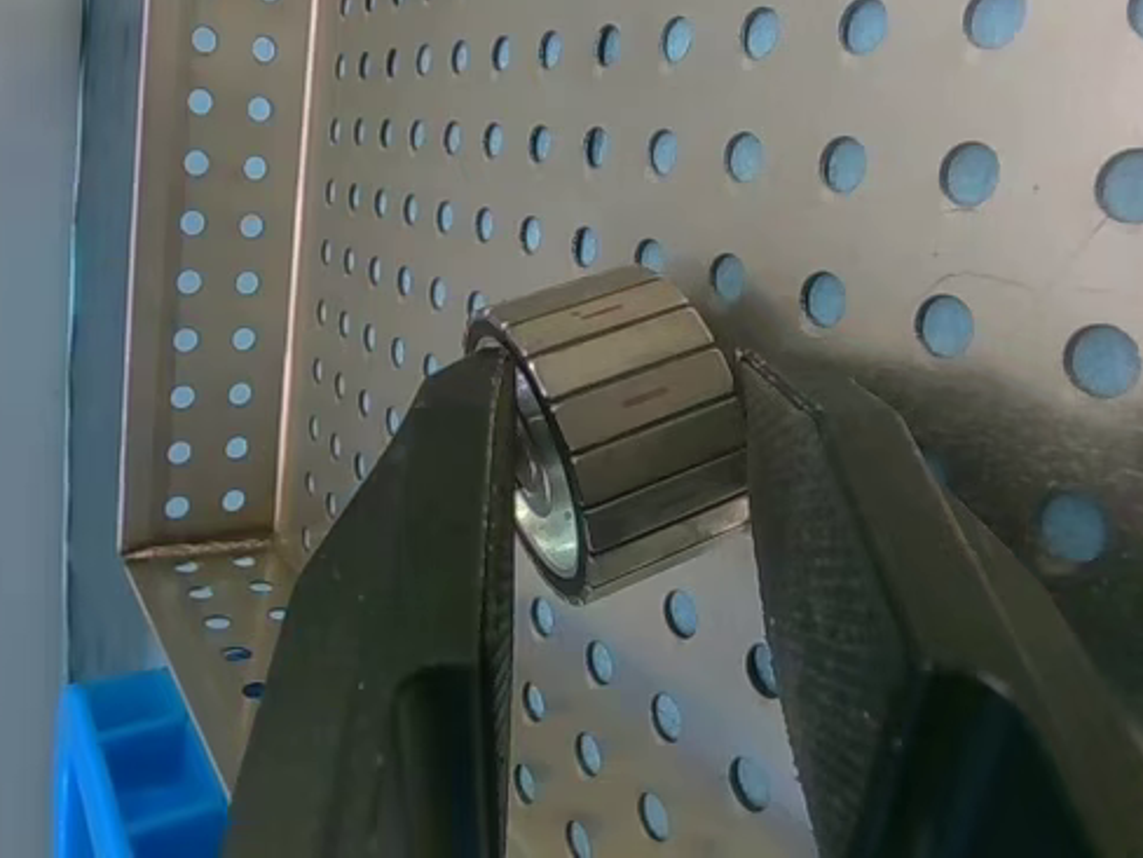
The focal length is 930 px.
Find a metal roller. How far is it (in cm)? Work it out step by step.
Pixel: (628, 406)
Endpoints: (576, 282), (658, 566)
Size in the image = sqrt((658 - 576)^2 + (566 - 282)^2) = 296 px
Real size: about 3.2 cm
Distance = focal length * real size / size in the image = 930 * 3.2 / 296 = 10.1 cm
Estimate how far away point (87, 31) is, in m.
0.48
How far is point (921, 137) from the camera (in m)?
0.09
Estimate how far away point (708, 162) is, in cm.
11.9
